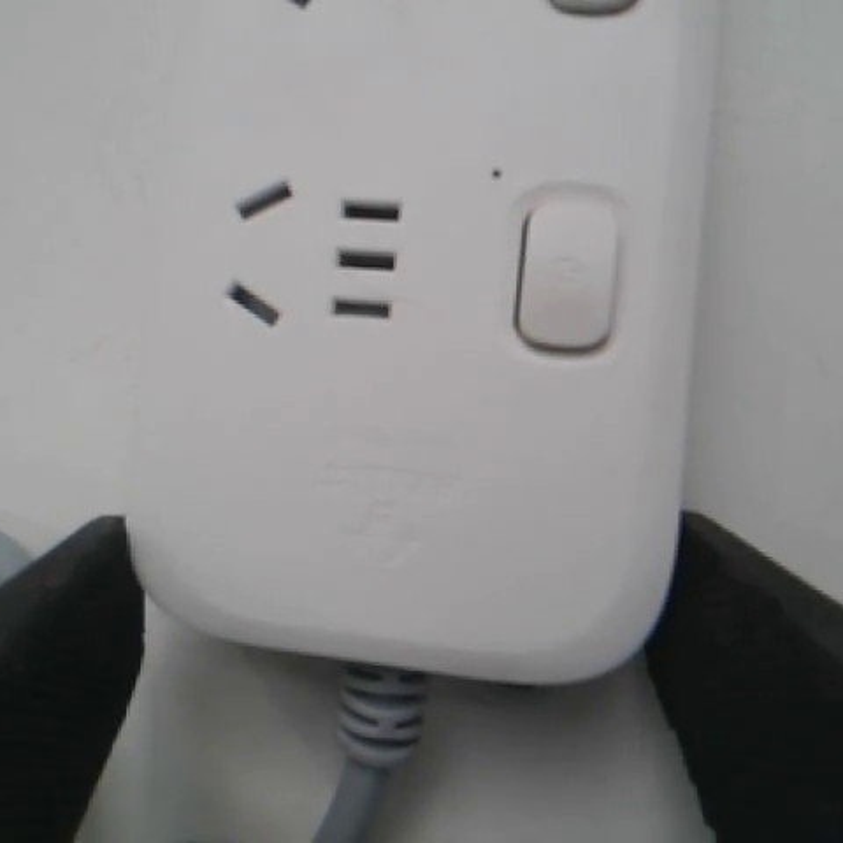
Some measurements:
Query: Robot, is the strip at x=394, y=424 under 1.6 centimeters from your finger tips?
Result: no
